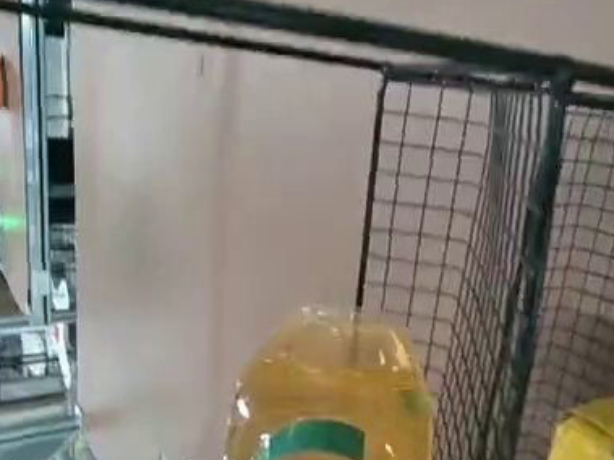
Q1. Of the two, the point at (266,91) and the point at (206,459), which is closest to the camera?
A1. The point at (266,91)

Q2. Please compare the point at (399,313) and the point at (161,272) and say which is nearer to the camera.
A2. The point at (399,313)

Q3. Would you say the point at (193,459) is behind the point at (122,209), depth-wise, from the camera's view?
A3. Nope

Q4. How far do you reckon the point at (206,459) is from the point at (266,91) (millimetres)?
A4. 522 mm

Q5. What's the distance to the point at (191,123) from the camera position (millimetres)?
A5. 875 mm

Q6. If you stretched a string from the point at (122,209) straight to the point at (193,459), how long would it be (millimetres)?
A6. 476 mm

